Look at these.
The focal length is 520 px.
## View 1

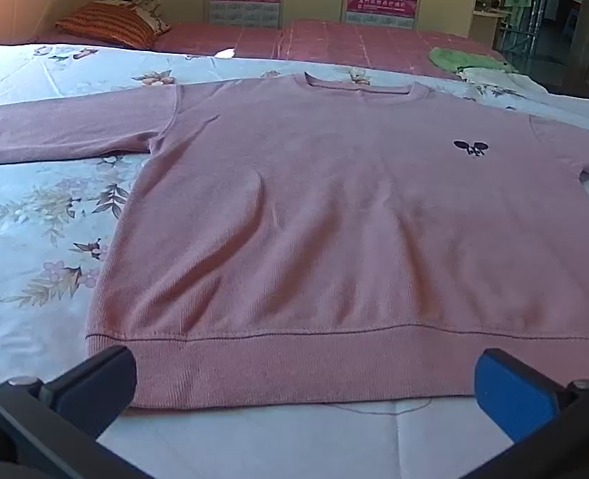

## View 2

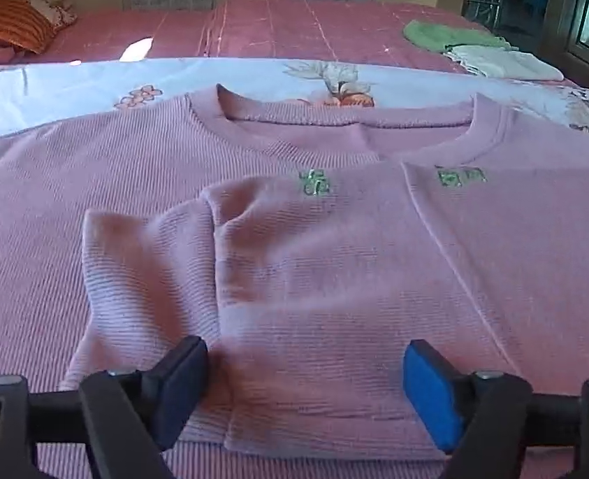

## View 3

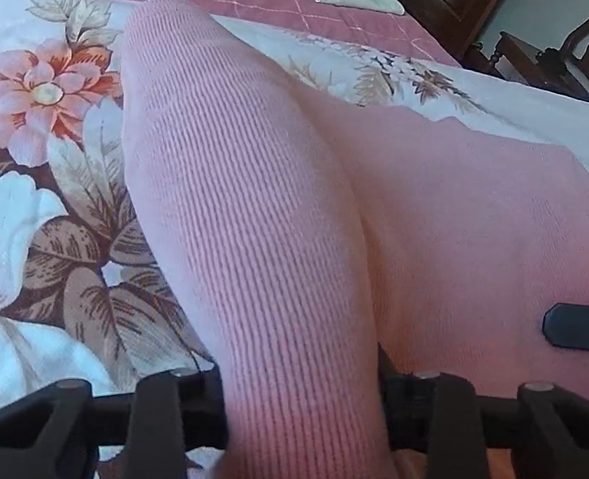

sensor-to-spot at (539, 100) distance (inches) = 17.7
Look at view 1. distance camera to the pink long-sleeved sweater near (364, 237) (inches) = 16.5
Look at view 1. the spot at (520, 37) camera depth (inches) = 157.3
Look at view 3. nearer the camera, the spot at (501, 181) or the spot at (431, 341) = spot at (431, 341)
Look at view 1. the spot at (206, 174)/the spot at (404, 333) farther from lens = spot at (206, 174)
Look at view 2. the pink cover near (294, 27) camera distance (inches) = 53.9
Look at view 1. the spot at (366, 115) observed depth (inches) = 25.1
